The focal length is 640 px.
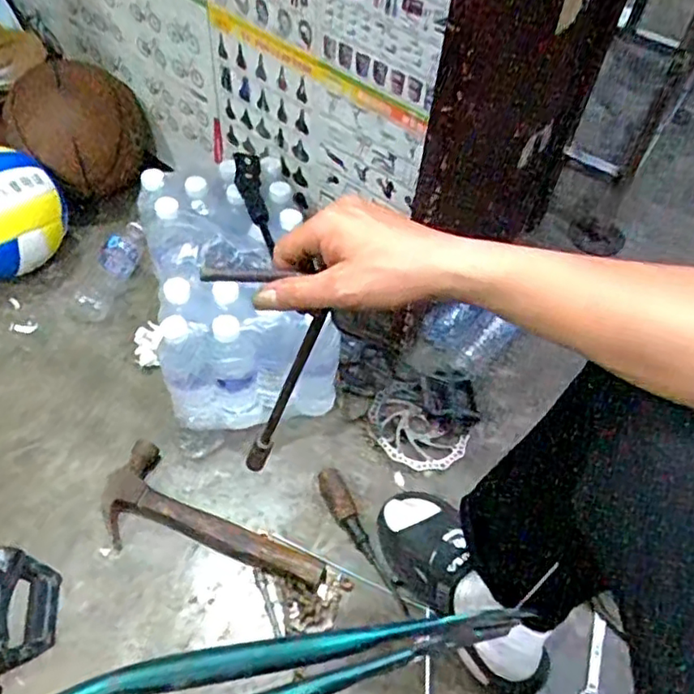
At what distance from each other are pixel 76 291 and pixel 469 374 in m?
0.654

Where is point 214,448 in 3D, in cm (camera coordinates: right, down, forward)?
(-19.5, 15.0, 94.3)

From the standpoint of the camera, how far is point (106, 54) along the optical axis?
1.147 metres

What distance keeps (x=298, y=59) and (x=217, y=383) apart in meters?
0.444

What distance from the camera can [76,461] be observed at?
0.908 m

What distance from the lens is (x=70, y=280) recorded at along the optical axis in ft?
3.518

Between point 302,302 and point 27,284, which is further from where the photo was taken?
point 27,284

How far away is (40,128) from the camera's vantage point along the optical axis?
45.10 inches

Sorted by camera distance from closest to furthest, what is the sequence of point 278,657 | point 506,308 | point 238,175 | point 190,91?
point 278,657
point 506,308
point 238,175
point 190,91

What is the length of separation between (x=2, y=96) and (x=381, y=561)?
1032 mm

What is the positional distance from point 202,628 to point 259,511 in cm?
16.0

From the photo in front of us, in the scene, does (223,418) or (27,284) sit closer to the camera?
(223,418)

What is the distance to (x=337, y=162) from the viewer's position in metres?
0.927

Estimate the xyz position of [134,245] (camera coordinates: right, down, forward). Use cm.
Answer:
(-36.2, -17.3, 108.7)

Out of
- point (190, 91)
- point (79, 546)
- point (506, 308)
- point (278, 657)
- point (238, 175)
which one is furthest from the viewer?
point (190, 91)

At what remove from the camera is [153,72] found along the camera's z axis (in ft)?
3.547

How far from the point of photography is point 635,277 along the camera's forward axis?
38.7 centimetres

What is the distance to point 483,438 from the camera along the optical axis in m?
0.966

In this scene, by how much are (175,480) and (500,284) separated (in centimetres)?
65.0

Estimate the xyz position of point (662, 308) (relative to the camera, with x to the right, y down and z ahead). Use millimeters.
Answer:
(187, -23, 379)

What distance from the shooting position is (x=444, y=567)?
2.484 feet

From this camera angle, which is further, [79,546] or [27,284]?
[27,284]

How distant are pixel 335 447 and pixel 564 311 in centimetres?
59.5
